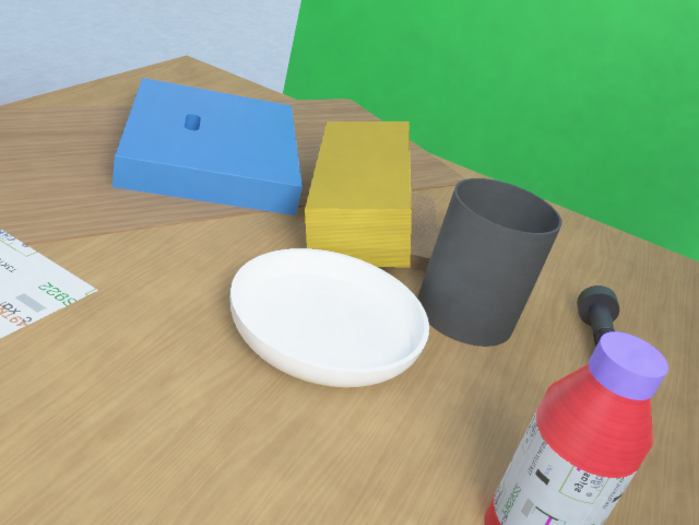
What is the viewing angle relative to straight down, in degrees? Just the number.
59

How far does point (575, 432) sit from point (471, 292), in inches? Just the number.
7.1

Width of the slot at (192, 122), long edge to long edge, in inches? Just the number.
0.5

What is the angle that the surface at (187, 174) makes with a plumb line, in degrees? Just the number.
1

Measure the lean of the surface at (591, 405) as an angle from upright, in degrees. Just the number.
27

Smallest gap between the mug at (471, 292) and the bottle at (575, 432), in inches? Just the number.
5.1

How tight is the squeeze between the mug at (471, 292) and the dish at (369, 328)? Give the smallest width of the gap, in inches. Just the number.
0.6

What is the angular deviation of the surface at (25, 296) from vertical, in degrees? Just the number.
90

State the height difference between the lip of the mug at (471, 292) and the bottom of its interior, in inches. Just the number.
3.6

